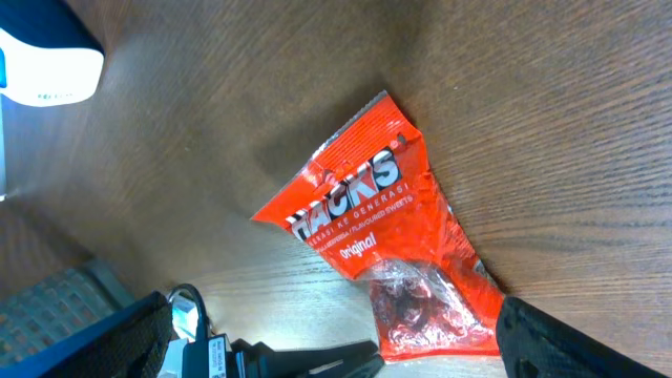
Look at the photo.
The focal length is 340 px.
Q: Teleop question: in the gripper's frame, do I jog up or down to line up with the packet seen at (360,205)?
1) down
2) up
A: 1
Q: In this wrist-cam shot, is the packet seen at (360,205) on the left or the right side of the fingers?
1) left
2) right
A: 2
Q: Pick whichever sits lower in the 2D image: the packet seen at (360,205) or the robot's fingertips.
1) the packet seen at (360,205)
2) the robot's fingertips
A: 2
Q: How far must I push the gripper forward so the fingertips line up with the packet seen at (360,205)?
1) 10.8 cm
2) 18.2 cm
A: 1
